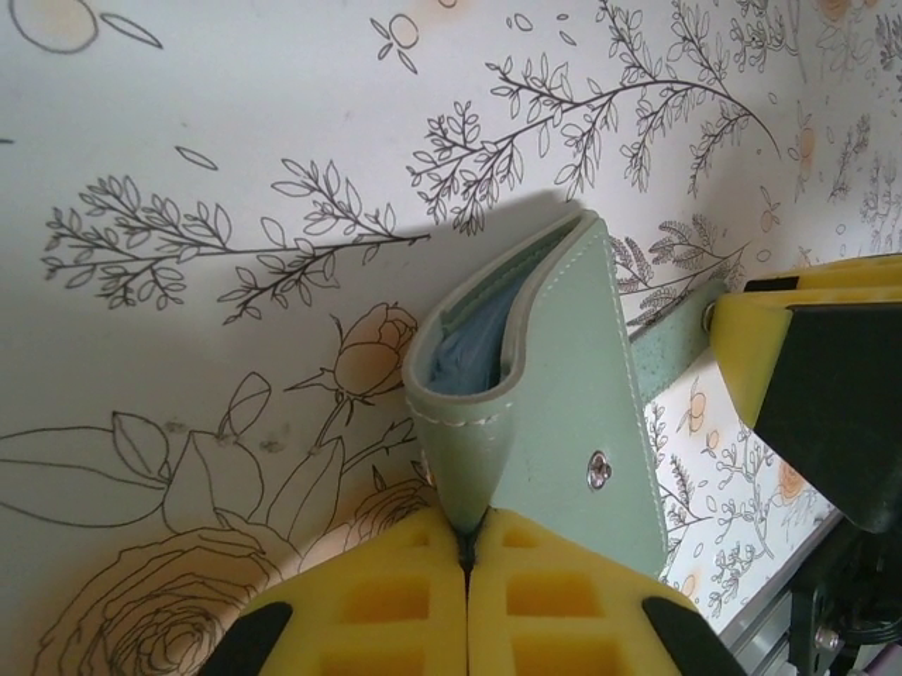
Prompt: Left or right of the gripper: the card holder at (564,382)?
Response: right

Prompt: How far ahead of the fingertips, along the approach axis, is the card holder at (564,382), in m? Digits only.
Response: 0.023

